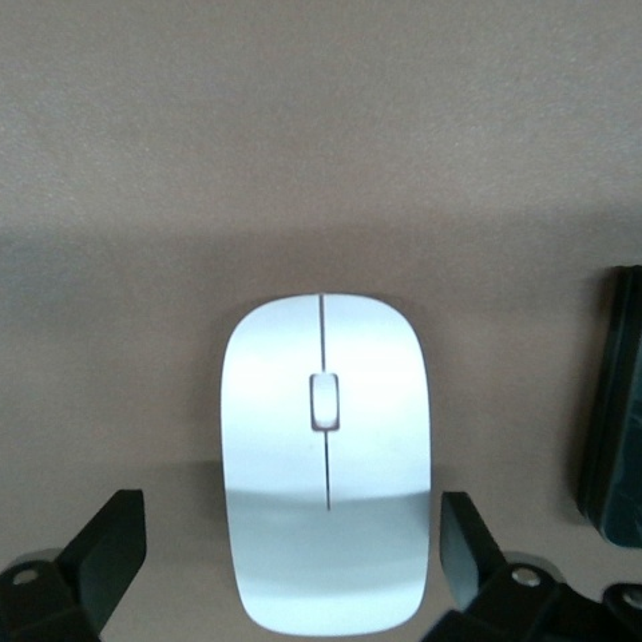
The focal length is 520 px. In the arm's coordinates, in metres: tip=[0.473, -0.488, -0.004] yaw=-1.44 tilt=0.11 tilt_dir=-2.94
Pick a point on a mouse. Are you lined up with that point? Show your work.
Mouse: at (325, 417)
Spot straight below the gripper: (292, 522)
Offset right in the image: about 0.011 m
Offset up in the image: about 0.044 m
Image right, in the arm's axes = (cos(yaw), sin(yaw)) = (cos(-1.44), sin(-1.44)) = (0.130, -0.991)
Image up, in the arm's axes = (-sin(yaw), cos(yaw)) = (0.991, 0.130)
Move = offset right * image right + offset up * image up = 0.011 * (0.130, -0.991) + 0.044 * (0.991, 0.130) = (0.045, -0.005) m
Goal = tip + move = (0.473, -0.488) + (0.045, -0.005) = (0.518, -0.493) m
Length of the move = sqrt(0.045^2 + (-0.005)^2) = 0.045 m
Lined up (within 0.02 m)? 0.045 >= 0.02, so no
